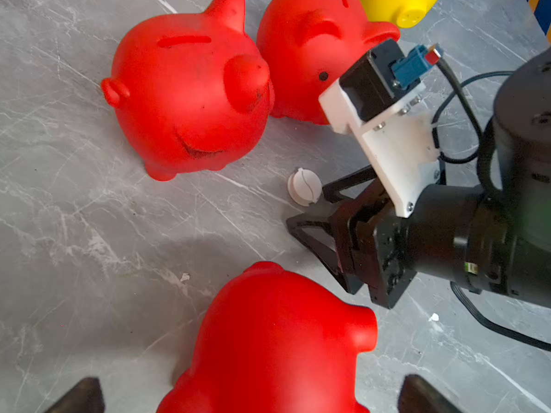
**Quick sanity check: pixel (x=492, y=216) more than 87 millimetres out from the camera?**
Yes.

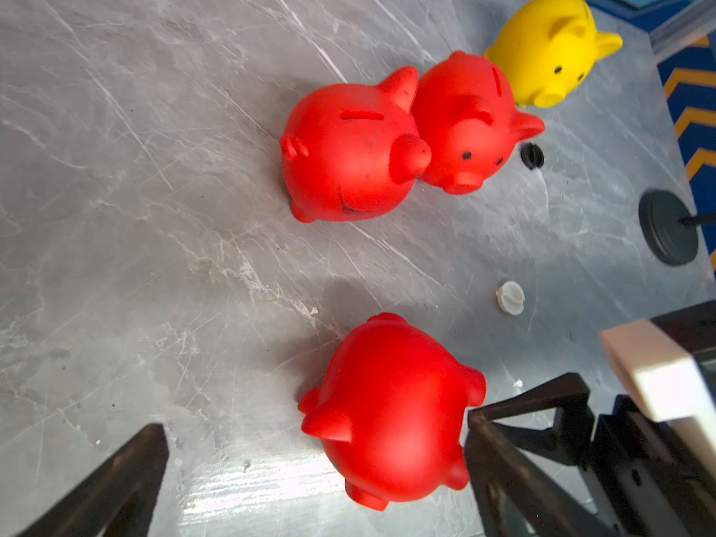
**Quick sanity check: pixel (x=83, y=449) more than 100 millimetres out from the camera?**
Yes.

